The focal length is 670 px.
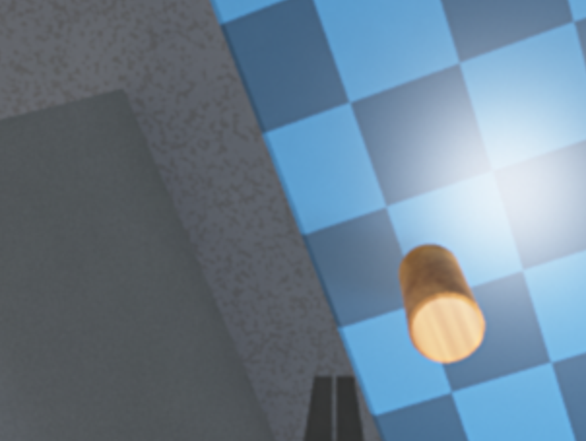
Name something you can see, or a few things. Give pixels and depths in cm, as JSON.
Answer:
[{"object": "cylinder", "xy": [439, 304], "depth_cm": 18.4}]

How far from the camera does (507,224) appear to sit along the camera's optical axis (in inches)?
8.76

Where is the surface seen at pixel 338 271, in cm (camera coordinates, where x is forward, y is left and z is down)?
(23.3, -1.6, 1.8)

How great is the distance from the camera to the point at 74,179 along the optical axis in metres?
0.77

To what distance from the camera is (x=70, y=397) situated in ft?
2.06

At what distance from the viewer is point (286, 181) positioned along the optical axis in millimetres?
226

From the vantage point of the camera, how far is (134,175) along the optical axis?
37.06 inches

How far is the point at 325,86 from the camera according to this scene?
0.22 meters

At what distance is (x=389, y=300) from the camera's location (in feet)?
0.77

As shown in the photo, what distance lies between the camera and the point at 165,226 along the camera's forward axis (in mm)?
990
